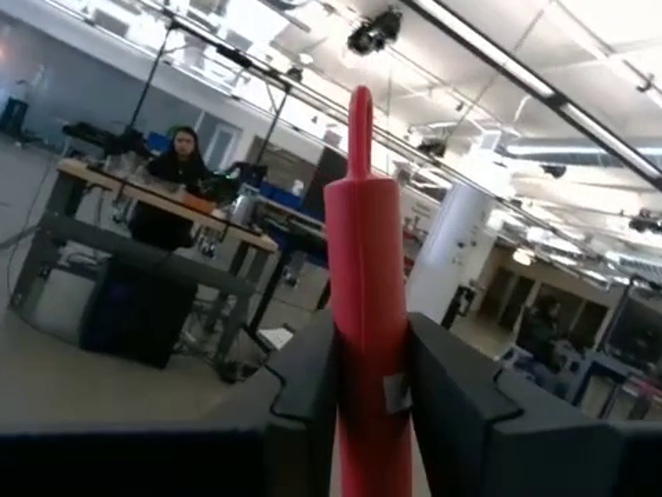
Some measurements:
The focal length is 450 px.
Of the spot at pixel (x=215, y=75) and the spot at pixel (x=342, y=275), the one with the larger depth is the spot at pixel (x=215, y=75).
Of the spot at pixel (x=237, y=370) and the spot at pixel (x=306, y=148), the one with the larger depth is the spot at pixel (x=306, y=148).
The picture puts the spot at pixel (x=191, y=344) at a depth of 286 centimeters.
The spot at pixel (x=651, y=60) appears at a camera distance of 294 centimeters.
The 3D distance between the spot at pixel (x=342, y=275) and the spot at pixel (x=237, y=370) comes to 279 centimeters.
